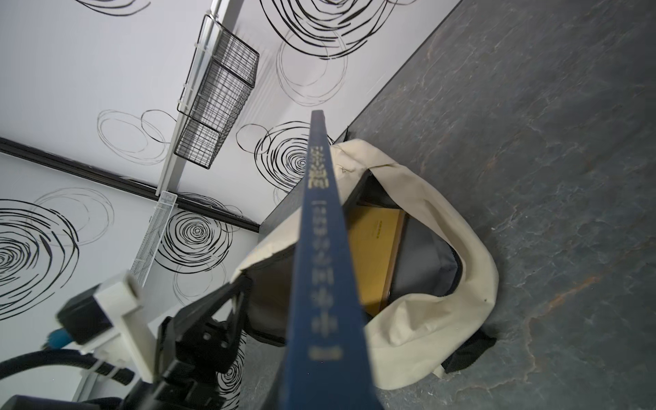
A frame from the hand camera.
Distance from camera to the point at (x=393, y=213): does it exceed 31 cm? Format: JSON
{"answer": true}
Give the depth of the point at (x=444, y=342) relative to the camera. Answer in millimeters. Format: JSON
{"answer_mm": 269}
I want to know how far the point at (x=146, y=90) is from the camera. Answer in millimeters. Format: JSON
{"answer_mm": 639}
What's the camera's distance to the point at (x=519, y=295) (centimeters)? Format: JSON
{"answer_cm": 26.6}
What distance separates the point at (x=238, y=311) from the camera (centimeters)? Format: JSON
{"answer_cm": 25.1}
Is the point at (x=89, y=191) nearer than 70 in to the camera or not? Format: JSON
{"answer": true}
